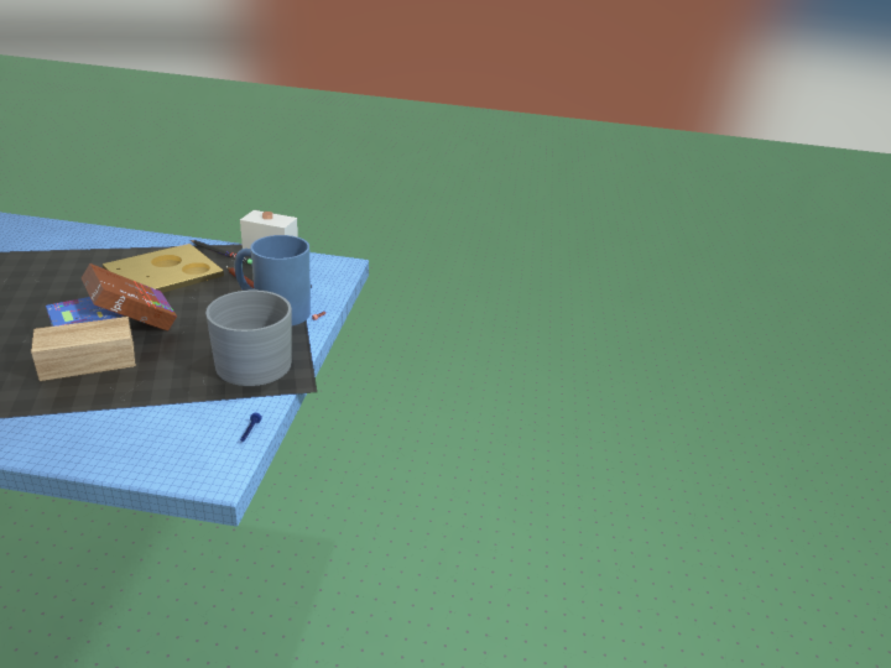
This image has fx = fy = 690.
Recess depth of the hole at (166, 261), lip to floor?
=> approximately 0.8 cm
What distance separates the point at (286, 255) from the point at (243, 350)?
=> approximately 20.3 cm
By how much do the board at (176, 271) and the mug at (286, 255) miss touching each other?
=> approximately 8.9 cm
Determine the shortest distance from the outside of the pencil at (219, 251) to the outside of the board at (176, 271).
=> approximately 1.3 cm
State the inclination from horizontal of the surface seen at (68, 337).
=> approximately 0°
